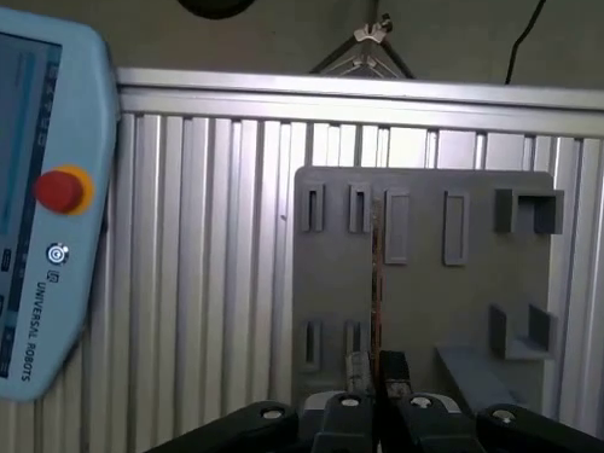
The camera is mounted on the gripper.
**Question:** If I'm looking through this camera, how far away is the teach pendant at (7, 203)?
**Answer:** 37.7 cm

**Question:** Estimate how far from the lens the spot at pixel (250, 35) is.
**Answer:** 119.8 cm

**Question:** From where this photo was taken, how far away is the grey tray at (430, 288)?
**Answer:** 37.9 cm

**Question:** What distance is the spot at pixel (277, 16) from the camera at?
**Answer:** 118.8 cm

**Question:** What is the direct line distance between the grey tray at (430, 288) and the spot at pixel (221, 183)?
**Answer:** 18.9 cm

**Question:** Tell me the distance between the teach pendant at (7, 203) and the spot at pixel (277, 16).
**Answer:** 97.1 cm

